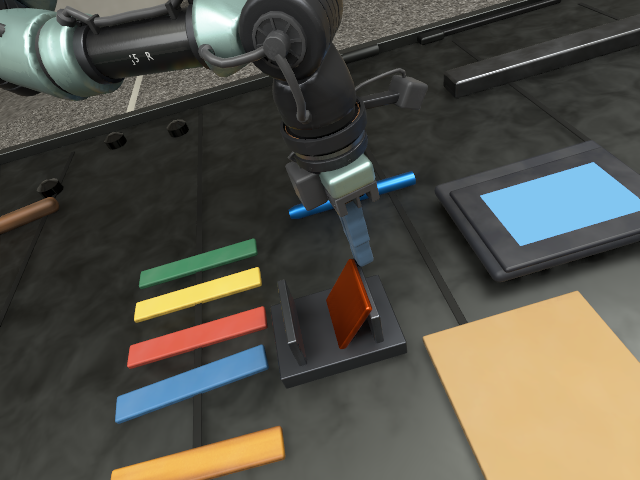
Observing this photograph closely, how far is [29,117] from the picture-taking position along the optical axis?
3518mm

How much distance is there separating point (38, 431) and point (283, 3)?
1.733 feet

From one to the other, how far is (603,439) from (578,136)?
1.531ft

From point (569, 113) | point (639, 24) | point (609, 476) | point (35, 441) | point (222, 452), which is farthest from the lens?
point (639, 24)

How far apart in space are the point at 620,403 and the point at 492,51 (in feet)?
2.538

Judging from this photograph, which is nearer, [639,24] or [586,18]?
[639,24]

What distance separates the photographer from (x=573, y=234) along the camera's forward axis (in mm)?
466

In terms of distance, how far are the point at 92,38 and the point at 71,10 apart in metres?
0.021

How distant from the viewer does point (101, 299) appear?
23.78 inches

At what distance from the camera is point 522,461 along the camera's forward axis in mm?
351

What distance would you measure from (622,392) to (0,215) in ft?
3.436

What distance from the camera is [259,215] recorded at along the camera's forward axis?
2.181 feet

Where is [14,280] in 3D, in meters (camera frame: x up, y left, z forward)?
(-0.067, 0.505, 0.676)

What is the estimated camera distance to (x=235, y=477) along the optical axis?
398 millimetres

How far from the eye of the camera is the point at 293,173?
346 millimetres

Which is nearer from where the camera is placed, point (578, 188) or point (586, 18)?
point (578, 188)

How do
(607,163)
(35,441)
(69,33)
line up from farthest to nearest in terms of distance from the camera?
(607,163)
(35,441)
(69,33)

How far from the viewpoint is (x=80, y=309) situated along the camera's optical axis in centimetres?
59.8

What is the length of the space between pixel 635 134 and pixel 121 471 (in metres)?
0.812

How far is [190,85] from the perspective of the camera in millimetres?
3293

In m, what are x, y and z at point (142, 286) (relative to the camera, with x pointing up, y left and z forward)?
(-0.068, 0.259, 0.595)

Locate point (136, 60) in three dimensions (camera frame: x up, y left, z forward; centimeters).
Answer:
(13.4, 13.7, 30.4)

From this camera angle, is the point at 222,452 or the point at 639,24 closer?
the point at 222,452
